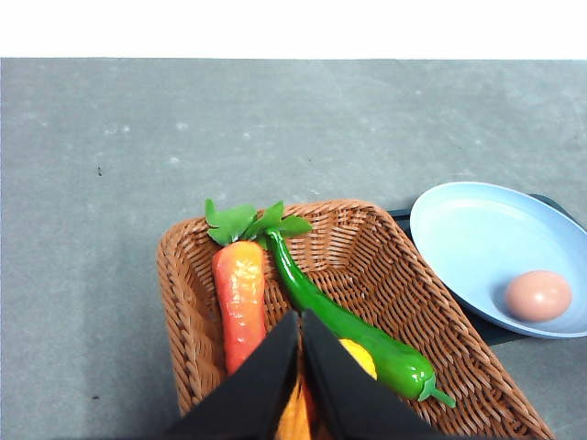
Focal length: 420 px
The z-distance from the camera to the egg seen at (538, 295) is 36.4 centimetres.
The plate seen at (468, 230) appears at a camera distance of 46.3 centimetres.
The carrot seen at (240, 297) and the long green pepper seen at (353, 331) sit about 8.6 centimetres from each other.
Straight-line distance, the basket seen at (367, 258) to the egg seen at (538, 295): 15.1 centimetres.
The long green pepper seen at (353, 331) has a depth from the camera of 30.3 centimetres.
